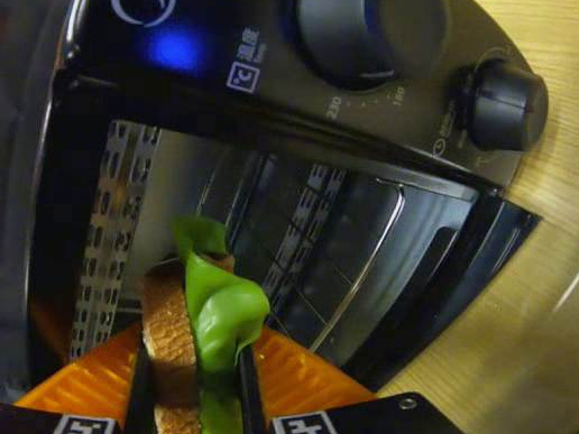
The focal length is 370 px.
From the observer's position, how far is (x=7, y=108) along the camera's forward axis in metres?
0.387

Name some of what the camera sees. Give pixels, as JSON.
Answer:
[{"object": "side rack rails", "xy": [112, 227]}, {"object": "sandwich", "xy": [196, 350]}, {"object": "open toaster oven", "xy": [292, 126]}]

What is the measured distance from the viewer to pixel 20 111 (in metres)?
0.400

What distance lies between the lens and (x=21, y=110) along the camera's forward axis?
400 millimetres

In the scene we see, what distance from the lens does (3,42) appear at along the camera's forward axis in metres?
0.331

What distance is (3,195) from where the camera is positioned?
1.499ft

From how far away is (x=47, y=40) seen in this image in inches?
14.35
